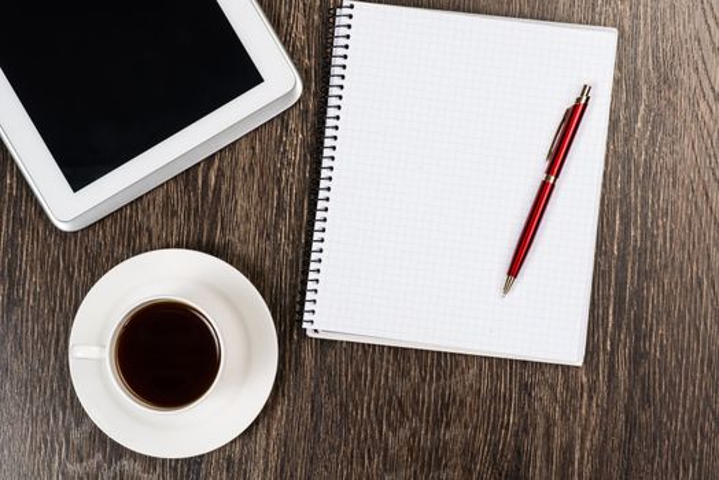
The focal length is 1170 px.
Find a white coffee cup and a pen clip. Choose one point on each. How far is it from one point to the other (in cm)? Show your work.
White coffee cup: at (111, 354), depth ≈ 70.2 cm
Pen clip: at (559, 133), depth ≈ 74.1 cm
Gap across the image ≈ 30.6 cm
Depth gap = 74.1 − 70.2 = 3.9 cm
Total distance = √(gap across the image² + depth gap²) = √(30.6² + 3.9²) = 30.8 cm
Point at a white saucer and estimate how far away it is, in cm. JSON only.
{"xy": [238, 351], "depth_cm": 72.4}
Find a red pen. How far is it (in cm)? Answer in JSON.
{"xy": [548, 181], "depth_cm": 73.5}
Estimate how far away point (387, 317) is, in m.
0.741
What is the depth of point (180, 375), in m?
0.719
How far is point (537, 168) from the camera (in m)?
0.743
